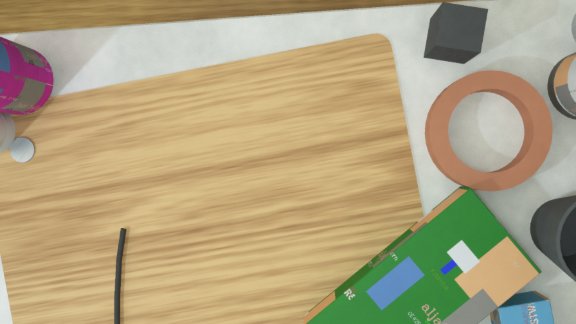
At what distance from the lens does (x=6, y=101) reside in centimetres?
50.2

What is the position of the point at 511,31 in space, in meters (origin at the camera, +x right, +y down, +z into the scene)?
(0.210, -0.123, 0.545)

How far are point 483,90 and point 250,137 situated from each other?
22.2cm

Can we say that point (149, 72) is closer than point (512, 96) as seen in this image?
No

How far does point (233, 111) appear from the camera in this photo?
0.56 metres

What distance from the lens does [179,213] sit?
56.0cm

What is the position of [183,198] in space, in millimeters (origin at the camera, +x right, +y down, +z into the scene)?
(-101, 35, 560)

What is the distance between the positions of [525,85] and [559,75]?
0.100 ft

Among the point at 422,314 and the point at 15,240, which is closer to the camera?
the point at 422,314

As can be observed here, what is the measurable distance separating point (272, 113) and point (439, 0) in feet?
3.02

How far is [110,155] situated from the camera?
0.56m

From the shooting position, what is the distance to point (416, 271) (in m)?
0.51

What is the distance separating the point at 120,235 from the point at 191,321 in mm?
108

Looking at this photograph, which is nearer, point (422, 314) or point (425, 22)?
point (422, 314)

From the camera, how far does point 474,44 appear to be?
49.0cm

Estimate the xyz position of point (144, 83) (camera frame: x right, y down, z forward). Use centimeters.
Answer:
(-13.9, -7.6, 56.2)

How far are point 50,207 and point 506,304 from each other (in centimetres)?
43.9

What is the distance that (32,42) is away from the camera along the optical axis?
570mm

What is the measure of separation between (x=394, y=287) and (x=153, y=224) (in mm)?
236

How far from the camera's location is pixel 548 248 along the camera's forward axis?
482 millimetres

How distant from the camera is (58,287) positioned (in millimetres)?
567
